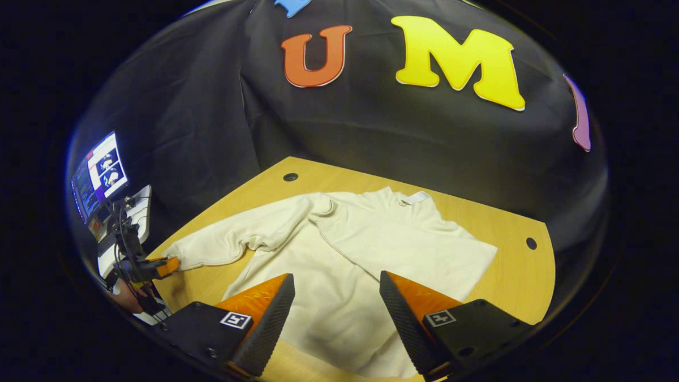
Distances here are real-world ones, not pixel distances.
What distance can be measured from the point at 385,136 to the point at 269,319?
0.59 m

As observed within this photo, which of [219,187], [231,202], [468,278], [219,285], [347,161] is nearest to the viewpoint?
[468,278]

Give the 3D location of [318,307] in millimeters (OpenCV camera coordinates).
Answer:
(-33, 217, 240)

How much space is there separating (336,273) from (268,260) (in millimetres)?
146

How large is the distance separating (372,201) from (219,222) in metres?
0.44

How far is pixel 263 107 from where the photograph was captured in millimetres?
741

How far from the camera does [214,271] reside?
30.0cm

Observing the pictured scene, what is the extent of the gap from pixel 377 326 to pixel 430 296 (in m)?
0.20

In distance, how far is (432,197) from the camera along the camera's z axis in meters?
0.52

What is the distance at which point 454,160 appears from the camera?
0.47 metres

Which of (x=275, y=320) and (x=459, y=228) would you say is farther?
(x=459, y=228)

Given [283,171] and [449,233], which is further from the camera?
[283,171]

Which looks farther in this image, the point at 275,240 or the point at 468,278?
the point at 275,240

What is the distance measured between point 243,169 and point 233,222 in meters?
0.61

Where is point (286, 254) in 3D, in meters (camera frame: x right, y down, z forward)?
(-0.114, 0.154, 0.356)

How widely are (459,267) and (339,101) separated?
64.0 cm

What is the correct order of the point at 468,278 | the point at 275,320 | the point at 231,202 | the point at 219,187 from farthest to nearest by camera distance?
1. the point at 219,187
2. the point at 231,202
3. the point at 468,278
4. the point at 275,320

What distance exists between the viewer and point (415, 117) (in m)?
0.47

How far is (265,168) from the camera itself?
0.99m

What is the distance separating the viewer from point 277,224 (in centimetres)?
42.5

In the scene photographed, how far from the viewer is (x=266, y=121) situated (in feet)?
2.57

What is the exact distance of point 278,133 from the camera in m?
0.79

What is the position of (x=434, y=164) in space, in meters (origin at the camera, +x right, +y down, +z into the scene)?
(0.303, -0.097, 0.516)
